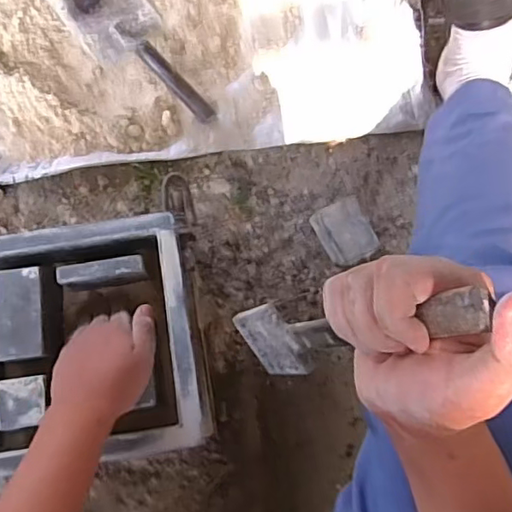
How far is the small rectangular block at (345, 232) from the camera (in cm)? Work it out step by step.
Edge pixels: (330, 204), (361, 263)
Physical size ≈ 8.6 cm
Apparent size = √((361 - 330)² + (263 - 204)²) = 67 px
Focal length ≈ 560 px
Distance = focal length × physical size / apparent size = 560 × 8.6 / 67 = 71.9 cm
